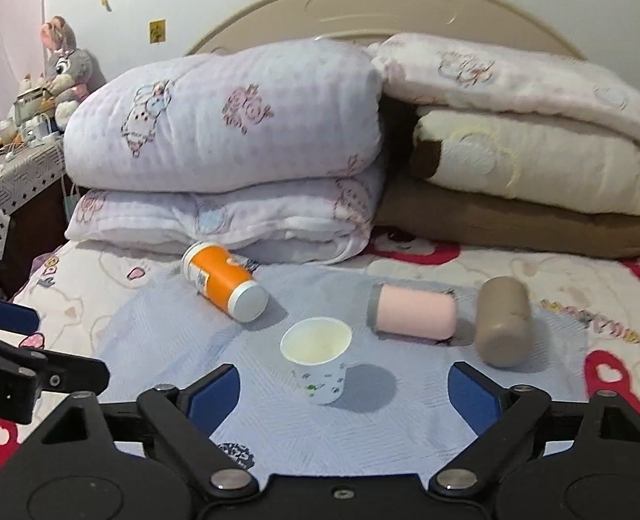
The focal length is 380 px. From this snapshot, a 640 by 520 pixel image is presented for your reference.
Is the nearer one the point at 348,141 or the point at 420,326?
the point at 420,326

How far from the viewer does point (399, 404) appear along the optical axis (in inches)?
15.68

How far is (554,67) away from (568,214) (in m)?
0.289

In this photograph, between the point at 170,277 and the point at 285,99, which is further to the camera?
the point at 170,277

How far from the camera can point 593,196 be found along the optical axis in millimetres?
553

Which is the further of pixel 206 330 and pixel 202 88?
pixel 202 88

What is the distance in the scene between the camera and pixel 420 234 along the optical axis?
697mm

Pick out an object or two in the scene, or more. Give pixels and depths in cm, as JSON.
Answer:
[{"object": "quilted pale-blue cloth", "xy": [394, 419], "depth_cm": 38.1}, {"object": "small white paper cup", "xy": [316, 359], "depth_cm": 37.9}]

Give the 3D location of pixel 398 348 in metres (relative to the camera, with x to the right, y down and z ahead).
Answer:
(0.099, 0.112, 0.468)

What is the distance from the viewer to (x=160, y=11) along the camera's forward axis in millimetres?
1043

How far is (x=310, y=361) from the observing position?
379 mm

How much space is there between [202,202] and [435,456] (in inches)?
22.19

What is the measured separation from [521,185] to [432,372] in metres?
0.378

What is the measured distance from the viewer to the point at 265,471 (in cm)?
33.6

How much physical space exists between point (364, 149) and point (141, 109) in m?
0.397

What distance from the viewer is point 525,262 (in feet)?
2.070

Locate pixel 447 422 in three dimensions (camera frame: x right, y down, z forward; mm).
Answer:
(137, 176, 370)

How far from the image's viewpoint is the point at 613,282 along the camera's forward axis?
1.817 feet
